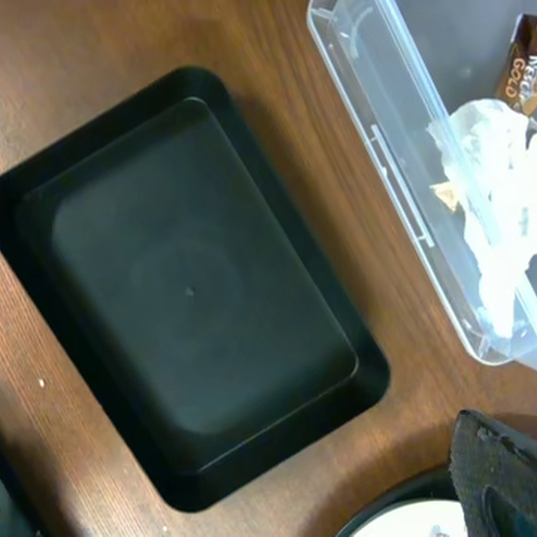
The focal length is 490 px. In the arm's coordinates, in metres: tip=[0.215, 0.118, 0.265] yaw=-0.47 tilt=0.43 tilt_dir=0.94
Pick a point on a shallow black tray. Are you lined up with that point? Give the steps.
Shallow black tray: at (188, 284)
Going straight down, the gripper lands at: (194, 302)
Error right in the picture ~ -0.004 m
Error up in the picture ~ 0.014 m
Picture right, in the arm's axes = (cos(yaw), sin(yaw)) = (cos(-0.47), sin(-0.47)) = (0.892, -0.453)
Picture up, in the arm's axes = (-sin(yaw), cos(yaw)) = (0.453, 0.892)
Move = error right * picture right + error up * picture up = -0.004 * (0.892, -0.453) + 0.014 * (0.453, 0.892) = (0.003, 0.014) m
Goal = tip + move = (0.215, 0.118) + (0.003, 0.014) = (0.218, 0.132) m
Length of the move = sqrt(0.003**2 + 0.014**2) = 0.014 m
Lined up (within 0.02 m)? 0.014 < 0.02, so yes
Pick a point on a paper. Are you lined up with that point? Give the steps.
Paper: at (510, 178)
Going straight down, the gripper lands at: (194, 302)
Error right in the picture ~ 0.219 m
Error up in the picture ~ 0.091 m
Picture right, in the arm's axes = (cos(yaw), sin(yaw)) = (cos(-0.47), sin(-0.47)) = (0.892, -0.453)
Picture up, in the arm's axes = (-sin(yaw), cos(yaw)) = (0.453, 0.892)
Move = error right * picture right + error up * picture up = 0.219 * (0.892, -0.453) + 0.091 * (0.453, 0.892) = (0.237, -0.018) m
Goal = tip + move = (0.215, 0.118) + (0.237, -0.018) = (0.452, 0.100) m
Length of the move = sqrt(0.237**2 + (-0.018)**2) = 0.238 m
Lined up (within 0.02 m)? 0.238 >= 0.02, so no
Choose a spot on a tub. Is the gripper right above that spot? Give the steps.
Tub: at (397, 164)
Going straight down, the gripper lands at: (194, 302)
Error right in the picture ~ 0.155 m
Error up in the picture ~ 0.106 m
Picture right, in the arm's axes = (cos(yaw), sin(yaw)) = (cos(-0.47), sin(-0.47)) = (0.892, -0.453)
Picture up, in the arm's axes = (-sin(yaw), cos(yaw)) = (0.453, 0.892)
Move = error right * picture right + error up * picture up = 0.155 * (0.892, -0.453) + 0.106 * (0.453, 0.892) = (0.186, 0.024) m
Goal = tip + move = (0.215, 0.118) + (0.186, 0.024) = (0.401, 0.142) m
Length of the move = sqrt(0.186**2 + 0.024**2) = 0.188 m
Lined up (within 0.02 m)? 0.188 >= 0.02, so no
